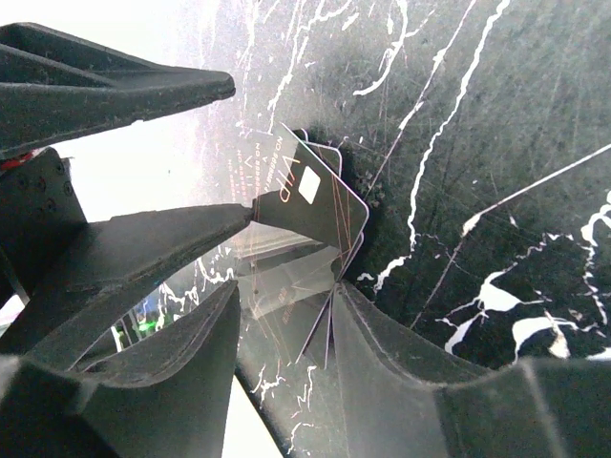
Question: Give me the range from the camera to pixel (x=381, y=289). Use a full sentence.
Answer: Pixel (x=381, y=289) has a depth from the camera of 5.4 inches.

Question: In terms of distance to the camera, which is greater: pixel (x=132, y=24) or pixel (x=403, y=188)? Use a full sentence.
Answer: Of pixel (x=132, y=24) and pixel (x=403, y=188), the one farther from the camera is pixel (x=132, y=24).

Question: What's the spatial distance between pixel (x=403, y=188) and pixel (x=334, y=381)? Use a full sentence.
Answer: Pixel (x=334, y=381) lies at a distance from pixel (x=403, y=188) of about 3.5 inches.

